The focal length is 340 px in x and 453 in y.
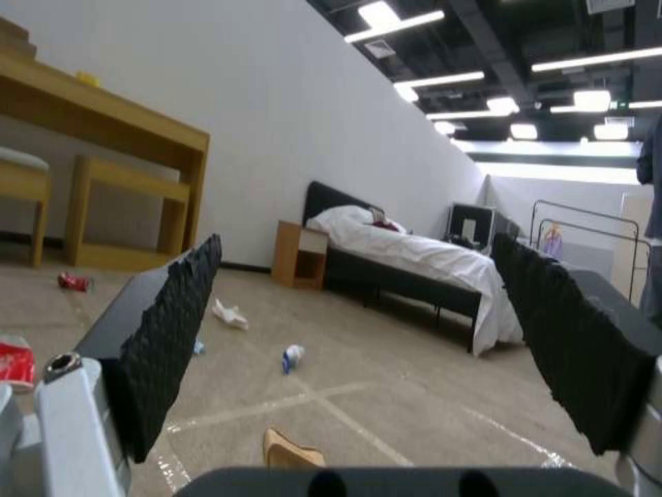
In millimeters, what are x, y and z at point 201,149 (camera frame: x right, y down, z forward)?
(-902, -517, 2324)

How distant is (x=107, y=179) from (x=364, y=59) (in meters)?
3.07

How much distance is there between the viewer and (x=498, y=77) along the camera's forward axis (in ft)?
21.89

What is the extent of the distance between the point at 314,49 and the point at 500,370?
2872 mm

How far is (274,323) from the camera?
1.88 metres

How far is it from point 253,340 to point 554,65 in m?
6.68

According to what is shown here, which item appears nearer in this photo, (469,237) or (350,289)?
(350,289)

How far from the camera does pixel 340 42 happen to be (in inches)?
149.68

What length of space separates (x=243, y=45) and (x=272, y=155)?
30.23 inches

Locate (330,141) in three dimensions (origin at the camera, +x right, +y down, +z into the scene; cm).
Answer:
(-0.8, -91.6, 383.5)

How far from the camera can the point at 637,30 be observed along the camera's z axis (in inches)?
195.37

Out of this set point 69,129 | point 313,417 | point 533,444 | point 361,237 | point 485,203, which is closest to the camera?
point 313,417

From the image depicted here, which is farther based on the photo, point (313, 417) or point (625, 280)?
point (625, 280)

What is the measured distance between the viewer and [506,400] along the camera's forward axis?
1.62 meters

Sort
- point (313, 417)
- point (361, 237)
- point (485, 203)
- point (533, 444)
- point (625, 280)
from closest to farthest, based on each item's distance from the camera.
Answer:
1. point (313, 417)
2. point (533, 444)
3. point (361, 237)
4. point (625, 280)
5. point (485, 203)

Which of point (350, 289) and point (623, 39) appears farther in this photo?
point (623, 39)

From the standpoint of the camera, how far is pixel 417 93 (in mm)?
7947

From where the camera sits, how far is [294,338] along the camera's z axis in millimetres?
1702

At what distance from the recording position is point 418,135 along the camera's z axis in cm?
505.6

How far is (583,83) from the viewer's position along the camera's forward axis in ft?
20.61

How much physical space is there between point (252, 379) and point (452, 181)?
5533 millimetres

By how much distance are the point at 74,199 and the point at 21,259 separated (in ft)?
1.24

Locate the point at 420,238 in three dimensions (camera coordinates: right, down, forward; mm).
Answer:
(741, -66, 2803)
